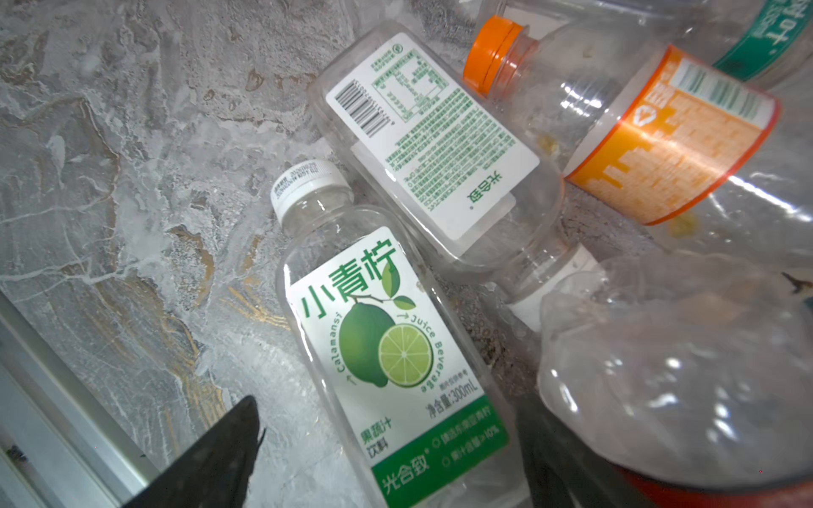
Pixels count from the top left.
To come in line with the gripper, the orange-label bottle near <660, 132> has to travel across the image to the left.
Taking the orange-label bottle near <660, 132> as reference, the back-label bottle near <439, 145> appears on the left side in the photo.
The vertical direction in the image that takes the gripper toward the orange-label bottle near <660, 132> is up.
